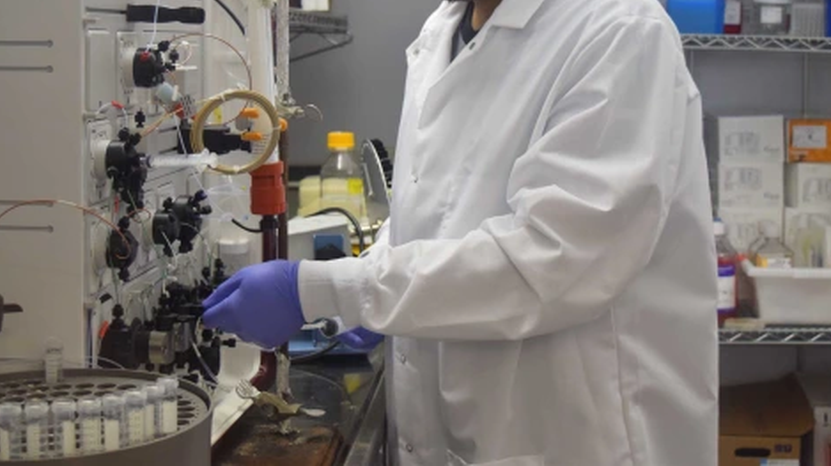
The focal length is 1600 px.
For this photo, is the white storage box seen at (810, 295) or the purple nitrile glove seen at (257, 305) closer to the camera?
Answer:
the purple nitrile glove
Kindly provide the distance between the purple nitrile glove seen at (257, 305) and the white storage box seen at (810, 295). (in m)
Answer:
1.77 m
